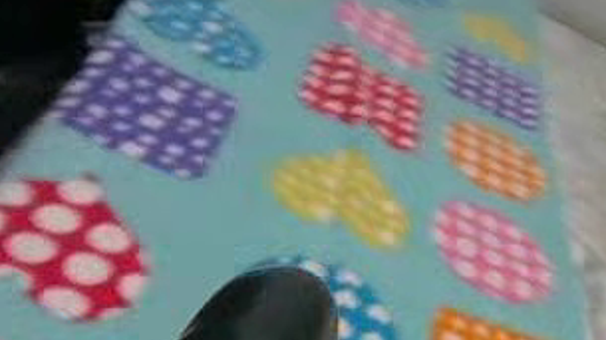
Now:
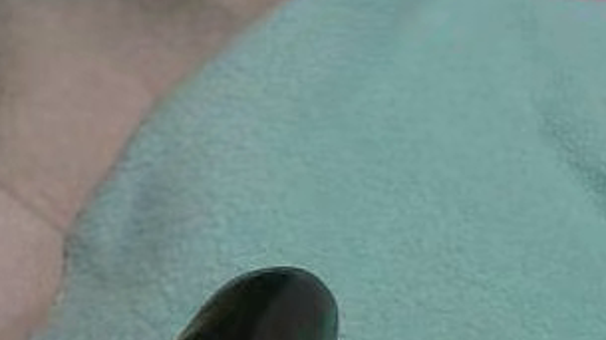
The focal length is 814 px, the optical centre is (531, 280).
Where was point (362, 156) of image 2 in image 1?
out of view
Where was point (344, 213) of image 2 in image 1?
out of view
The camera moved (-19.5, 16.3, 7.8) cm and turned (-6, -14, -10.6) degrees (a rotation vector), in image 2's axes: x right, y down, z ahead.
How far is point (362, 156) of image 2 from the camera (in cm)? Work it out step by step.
Same point in image 1: out of view, so can't triangulate
Depth by eye ≈ 24.3 cm
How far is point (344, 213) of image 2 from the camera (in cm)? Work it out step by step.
Same point in image 1: out of view, so can't triangulate
Depth by eye ≈ 22.9 cm
